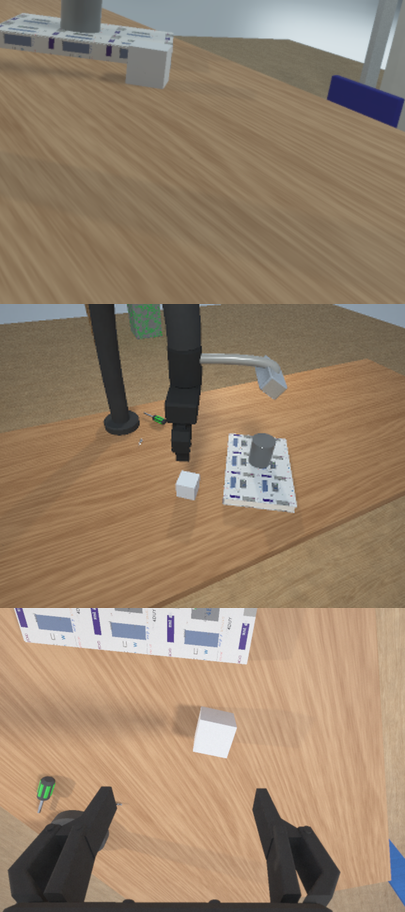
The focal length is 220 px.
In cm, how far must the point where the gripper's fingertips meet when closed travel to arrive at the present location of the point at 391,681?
126.2

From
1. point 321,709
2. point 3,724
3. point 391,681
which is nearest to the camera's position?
point 321,709

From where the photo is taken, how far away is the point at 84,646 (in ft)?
0.661

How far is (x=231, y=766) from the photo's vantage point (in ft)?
0.965

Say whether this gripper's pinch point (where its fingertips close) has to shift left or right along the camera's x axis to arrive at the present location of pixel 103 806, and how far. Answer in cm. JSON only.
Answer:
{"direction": "left", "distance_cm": 5.1}

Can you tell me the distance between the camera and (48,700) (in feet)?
0.825

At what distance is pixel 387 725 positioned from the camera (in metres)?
1.117

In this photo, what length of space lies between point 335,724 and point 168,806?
0.247 m

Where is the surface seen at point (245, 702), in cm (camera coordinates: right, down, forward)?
(4.7, -6.4, 24.6)

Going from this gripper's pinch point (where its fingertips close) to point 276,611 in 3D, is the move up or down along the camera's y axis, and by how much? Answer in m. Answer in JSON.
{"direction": "up", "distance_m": 0.162}

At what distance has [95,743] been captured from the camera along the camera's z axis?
0.920 ft

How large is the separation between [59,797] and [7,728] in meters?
0.116

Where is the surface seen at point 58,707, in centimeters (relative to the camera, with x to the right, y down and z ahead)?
(-16.6, -6.0, 25.6)

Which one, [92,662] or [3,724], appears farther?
[3,724]

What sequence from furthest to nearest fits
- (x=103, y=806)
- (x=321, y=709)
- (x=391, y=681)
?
1. (x=391, y=681)
2. (x=321, y=709)
3. (x=103, y=806)

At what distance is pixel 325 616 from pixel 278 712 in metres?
0.095

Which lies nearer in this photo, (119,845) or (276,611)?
(276,611)

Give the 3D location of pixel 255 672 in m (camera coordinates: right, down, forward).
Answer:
(0.055, -0.090, 0.228)

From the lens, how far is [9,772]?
1.021ft

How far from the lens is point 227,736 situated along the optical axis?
0.748ft

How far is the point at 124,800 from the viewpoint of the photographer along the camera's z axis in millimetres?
335

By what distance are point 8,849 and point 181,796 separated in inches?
88.07

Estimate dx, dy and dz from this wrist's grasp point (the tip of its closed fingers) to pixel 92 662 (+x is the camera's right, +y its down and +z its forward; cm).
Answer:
(-10.0, -12.9, 6.5)

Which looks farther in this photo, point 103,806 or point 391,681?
point 391,681

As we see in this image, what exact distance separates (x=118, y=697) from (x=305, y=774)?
0.253 m

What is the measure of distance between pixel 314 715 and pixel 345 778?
11.1cm

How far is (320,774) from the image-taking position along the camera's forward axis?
29.8cm
